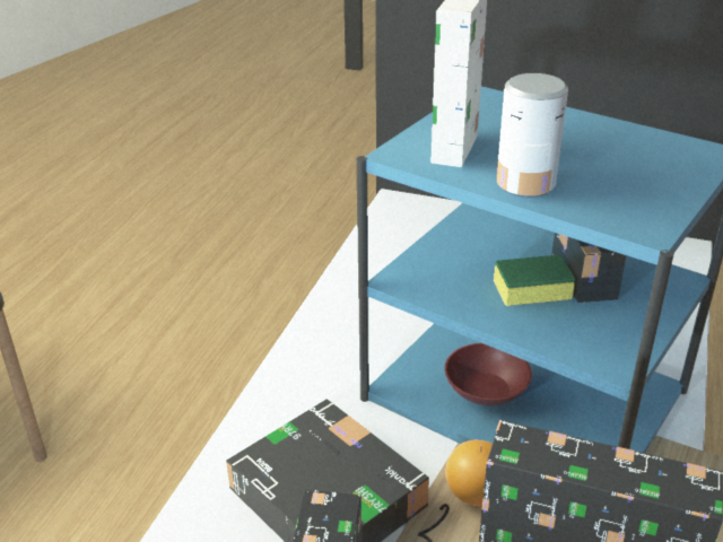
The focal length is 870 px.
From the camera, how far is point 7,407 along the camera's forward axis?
2.17 metres

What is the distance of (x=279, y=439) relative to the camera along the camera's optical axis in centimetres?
113.3

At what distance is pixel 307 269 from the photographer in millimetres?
2667

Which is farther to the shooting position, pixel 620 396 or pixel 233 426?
pixel 233 426

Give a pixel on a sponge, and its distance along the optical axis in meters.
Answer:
(533, 280), 1.106 meters

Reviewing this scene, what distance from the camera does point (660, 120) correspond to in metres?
1.53

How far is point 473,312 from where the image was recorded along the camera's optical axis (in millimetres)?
1108

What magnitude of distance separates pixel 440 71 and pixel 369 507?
514mm

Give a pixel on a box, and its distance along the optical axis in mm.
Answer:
(328,465), 1095 mm

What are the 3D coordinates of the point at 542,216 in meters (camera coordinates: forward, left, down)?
(0.942, -0.195, -0.059)

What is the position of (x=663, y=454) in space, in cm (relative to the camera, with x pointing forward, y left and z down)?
(117.9, -40.7, 24.7)

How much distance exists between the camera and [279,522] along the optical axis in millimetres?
1051

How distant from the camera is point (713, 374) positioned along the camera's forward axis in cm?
225.0

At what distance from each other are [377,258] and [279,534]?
63.7 centimetres

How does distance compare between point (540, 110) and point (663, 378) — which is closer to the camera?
point (540, 110)

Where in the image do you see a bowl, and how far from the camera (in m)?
[487,374], 1.285 m

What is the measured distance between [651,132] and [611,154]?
0.283ft

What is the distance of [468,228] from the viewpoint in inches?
50.21

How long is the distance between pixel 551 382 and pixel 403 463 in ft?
0.98

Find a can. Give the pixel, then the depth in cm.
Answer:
[531, 134], 92.6 cm

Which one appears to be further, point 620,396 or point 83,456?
point 83,456
